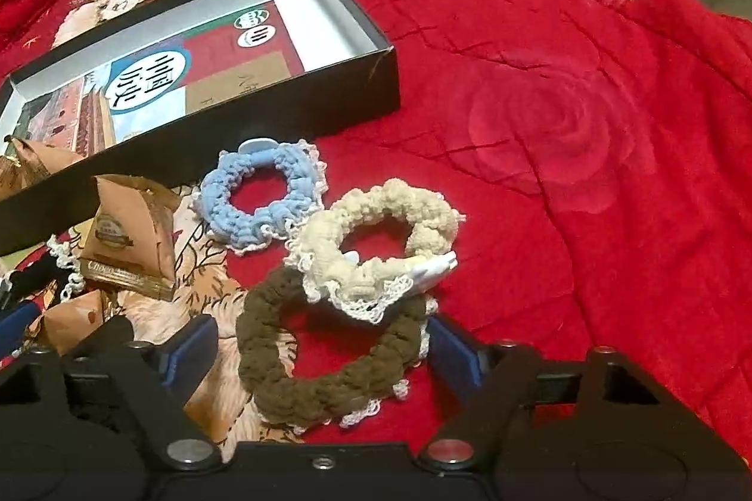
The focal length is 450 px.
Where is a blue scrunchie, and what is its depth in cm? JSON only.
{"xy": [246, 232], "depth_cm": 19.9}
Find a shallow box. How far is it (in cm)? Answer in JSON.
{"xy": [263, 49], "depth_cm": 30.9}
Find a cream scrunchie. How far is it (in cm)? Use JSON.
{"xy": [366, 289], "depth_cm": 13.9}
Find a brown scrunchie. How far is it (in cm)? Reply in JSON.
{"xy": [283, 399], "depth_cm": 14.0}
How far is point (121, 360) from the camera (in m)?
0.082
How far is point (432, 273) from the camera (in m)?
0.142
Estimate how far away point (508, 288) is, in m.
0.164
